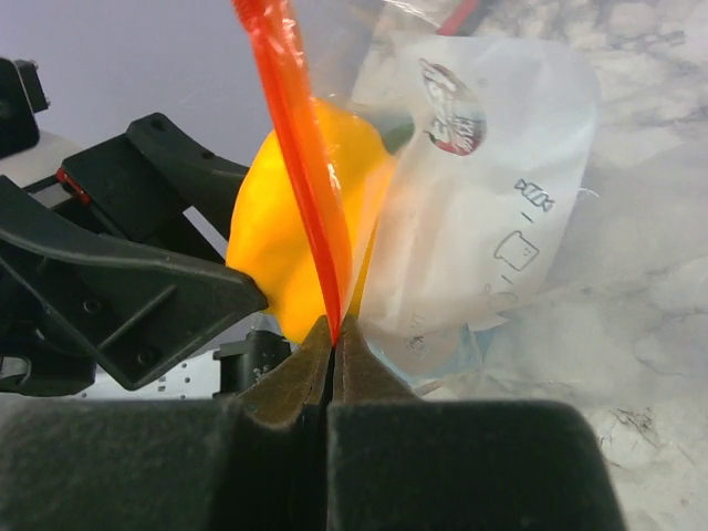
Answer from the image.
What depth does the camera see point (191, 236) at?
a: 34.6 centimeters
b: 24.1 centimeters
b
How far would I have to move to get from point (301, 489) to point (68, 120) in a straight line?
a: 32.9 centimeters
b: 64.3 centimeters
b
What's the z-distance of point (301, 489) from the camera?
a: 3.1 centimeters
b: 6.1 centimeters
c: 1.6 centimeters
b
What depth does the camera see point (518, 366) at?
a: 35.3 centimeters
b: 50.6 centimeters
a
please estimate depth for point (68, 120)
a: 161.9 centimeters
b: 54.6 centimeters
c: 94.0 centimeters
b
Please tell me the depth of point (584, 356) as seen from the camera.
a: 17.8 centimeters
b: 54.5 centimeters
c: 31.2 centimeters
d: 10.2 centimeters
c
Find the distance between point (10, 334) and the camera.
a: 25.3 centimeters
b: 43.3 centimeters
a
